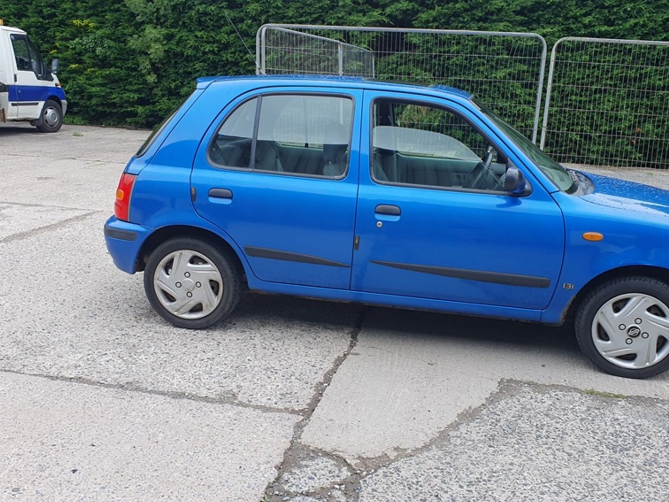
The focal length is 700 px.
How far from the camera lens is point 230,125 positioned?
15.0 ft

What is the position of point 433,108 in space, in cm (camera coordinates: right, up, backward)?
(63, 90, -446)

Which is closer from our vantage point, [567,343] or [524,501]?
[524,501]

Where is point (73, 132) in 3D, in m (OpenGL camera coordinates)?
(-5.85, 2.65, -15.86)

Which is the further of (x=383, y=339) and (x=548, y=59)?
(x=548, y=59)

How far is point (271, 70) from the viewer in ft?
29.2

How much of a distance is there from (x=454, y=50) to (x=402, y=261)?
22.7ft

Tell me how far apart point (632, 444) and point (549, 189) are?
1.53 meters

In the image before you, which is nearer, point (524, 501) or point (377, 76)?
point (524, 501)

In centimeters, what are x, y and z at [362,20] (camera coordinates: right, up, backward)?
(56, 458, -1398)

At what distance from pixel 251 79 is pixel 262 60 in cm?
397

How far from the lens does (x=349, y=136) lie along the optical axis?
14.4 ft

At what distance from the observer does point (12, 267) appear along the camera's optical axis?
5750 millimetres

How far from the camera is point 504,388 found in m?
3.99

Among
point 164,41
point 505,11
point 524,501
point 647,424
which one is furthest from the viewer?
point 164,41

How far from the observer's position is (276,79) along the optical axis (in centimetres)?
463

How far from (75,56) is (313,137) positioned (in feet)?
46.3

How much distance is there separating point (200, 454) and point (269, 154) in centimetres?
207

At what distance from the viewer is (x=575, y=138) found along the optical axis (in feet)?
33.0

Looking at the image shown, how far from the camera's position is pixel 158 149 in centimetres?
462

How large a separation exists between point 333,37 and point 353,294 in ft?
29.0

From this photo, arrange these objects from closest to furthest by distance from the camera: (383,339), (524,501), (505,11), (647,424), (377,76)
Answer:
(524,501) < (647,424) < (383,339) < (377,76) < (505,11)

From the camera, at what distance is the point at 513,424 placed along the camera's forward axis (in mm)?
3566
